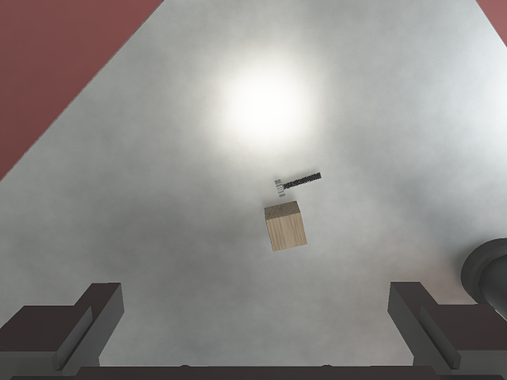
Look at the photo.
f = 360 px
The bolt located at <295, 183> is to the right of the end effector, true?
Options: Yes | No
Yes
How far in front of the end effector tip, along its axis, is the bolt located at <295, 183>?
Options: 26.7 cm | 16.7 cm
26.7 cm
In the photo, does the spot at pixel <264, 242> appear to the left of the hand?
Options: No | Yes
No
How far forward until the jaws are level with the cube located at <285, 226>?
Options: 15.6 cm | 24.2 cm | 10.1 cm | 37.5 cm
24.2 cm
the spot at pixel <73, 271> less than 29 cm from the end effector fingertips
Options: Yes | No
No
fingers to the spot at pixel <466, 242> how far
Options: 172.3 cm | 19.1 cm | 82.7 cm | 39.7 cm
39.7 cm
